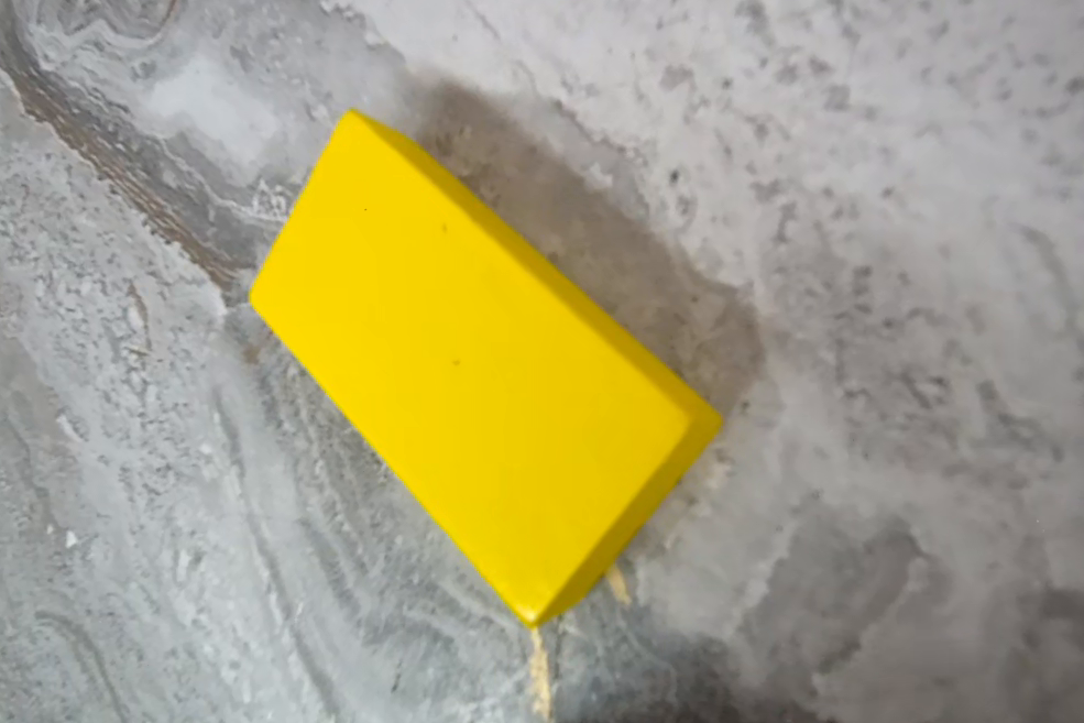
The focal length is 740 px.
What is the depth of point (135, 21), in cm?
14.1
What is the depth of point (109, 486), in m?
0.144
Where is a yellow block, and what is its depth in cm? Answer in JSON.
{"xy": [522, 412], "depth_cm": 8.4}
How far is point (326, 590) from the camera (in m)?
0.118
